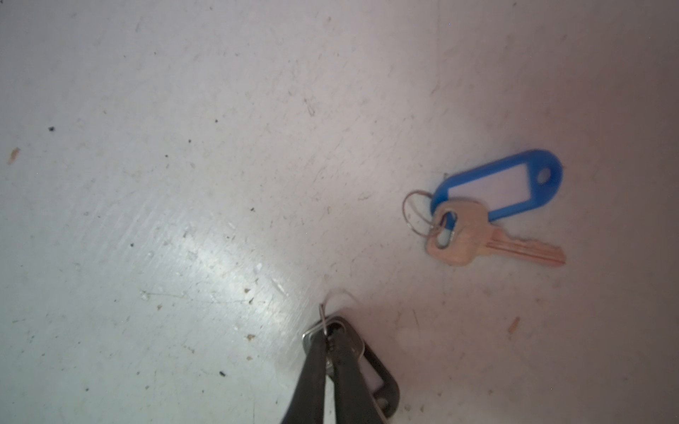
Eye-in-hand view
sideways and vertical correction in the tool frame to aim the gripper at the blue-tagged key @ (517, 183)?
8 cm to the right, 5 cm up

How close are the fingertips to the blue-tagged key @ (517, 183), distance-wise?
10 cm

